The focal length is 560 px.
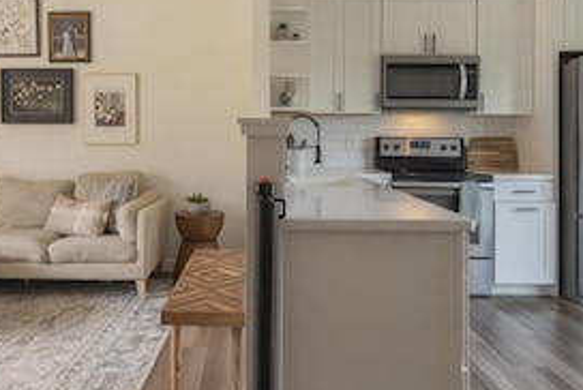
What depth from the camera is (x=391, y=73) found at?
445 centimetres

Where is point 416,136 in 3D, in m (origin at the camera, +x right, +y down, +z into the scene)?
(1.04, -0.52, 4.79)

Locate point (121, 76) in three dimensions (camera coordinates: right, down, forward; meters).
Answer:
(-1.48, -1.04, 4.71)

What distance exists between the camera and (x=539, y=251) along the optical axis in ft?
14.2

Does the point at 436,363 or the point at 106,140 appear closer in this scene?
the point at 436,363

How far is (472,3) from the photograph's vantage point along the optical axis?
14.7 feet

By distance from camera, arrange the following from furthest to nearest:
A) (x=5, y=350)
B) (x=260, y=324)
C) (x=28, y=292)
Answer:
1. (x=28, y=292)
2. (x=5, y=350)
3. (x=260, y=324)

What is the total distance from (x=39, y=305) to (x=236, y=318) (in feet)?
6.93

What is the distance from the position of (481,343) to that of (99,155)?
3.31 metres

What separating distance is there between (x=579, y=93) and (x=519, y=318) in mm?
1625

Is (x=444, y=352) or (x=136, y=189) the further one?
(x=136, y=189)

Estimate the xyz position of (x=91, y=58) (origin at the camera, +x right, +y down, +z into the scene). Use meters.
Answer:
(-1.75, -1.19, 4.69)

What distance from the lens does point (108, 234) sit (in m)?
4.32

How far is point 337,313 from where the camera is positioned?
1.96 meters

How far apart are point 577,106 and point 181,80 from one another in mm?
3073

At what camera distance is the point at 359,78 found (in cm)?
451

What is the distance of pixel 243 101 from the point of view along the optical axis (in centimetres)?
479

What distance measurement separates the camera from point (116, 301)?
404 cm

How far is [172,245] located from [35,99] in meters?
1.73

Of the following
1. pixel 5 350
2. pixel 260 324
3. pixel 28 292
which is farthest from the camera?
pixel 28 292

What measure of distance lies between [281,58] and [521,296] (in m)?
2.53

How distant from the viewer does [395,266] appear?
6.37 ft

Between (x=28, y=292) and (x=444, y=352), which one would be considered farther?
(x=28, y=292)
